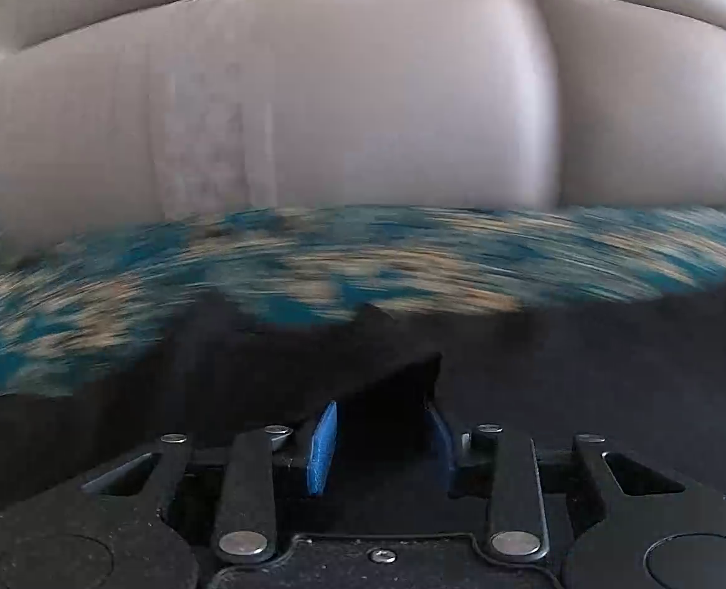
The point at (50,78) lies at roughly 13.8 inches from the camera.
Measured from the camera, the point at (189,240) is 15.4 inches away.
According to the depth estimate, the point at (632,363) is 7.5 inches from the camera.
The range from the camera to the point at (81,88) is 13.9 inches.
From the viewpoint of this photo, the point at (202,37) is 13.9 inches away.
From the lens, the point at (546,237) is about 13.5 inches away.
